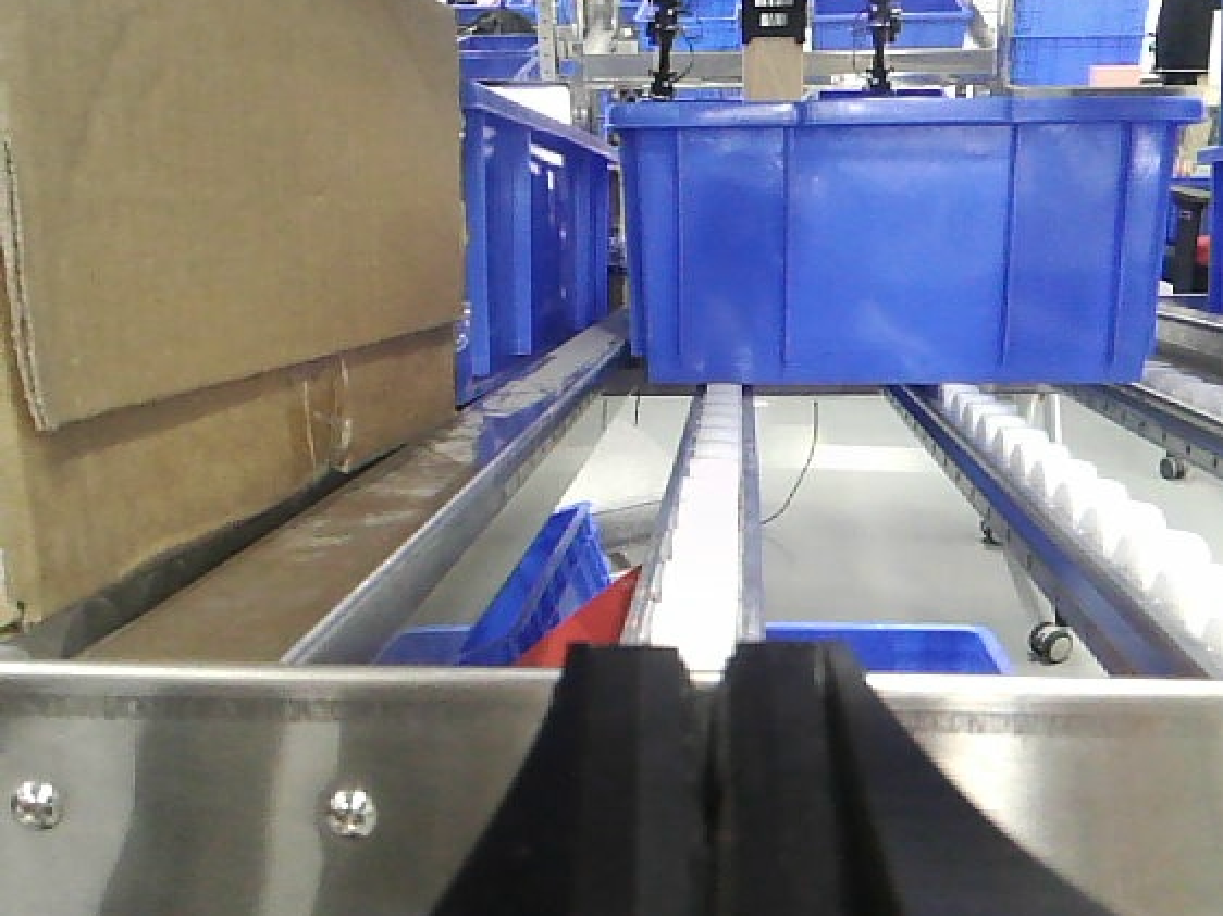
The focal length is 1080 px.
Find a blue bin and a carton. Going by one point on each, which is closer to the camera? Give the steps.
Blue bin: at (906, 231), depth ≈ 66.3 cm
Carton: at (207, 218), depth ≈ 30.8 cm
Depths: 30.8 < 66.3
Closer to the camera: carton
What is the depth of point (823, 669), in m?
0.11
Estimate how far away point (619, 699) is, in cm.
10.2
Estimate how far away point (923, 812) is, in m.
0.09
